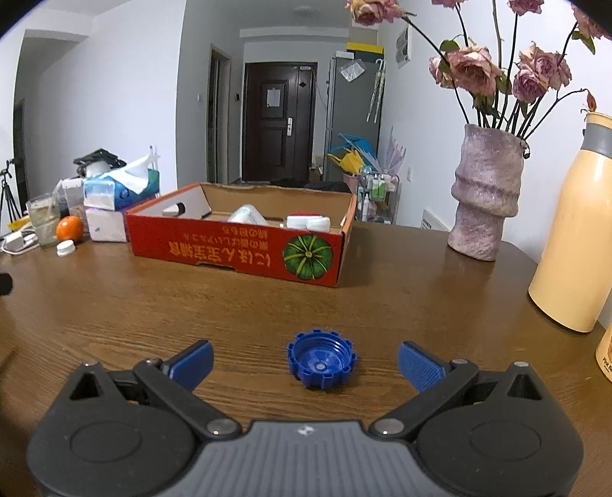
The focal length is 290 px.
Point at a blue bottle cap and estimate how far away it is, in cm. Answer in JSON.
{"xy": [322, 359], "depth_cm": 22.7}
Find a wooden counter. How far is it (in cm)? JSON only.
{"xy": [229, 306], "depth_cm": 30.4}
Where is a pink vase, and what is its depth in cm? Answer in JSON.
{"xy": [484, 195], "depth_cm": 40.4}
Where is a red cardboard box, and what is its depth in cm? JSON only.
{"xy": [237, 249], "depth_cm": 34.9}
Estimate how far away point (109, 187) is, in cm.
39.3
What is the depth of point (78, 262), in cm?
37.2
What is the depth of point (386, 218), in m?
2.036
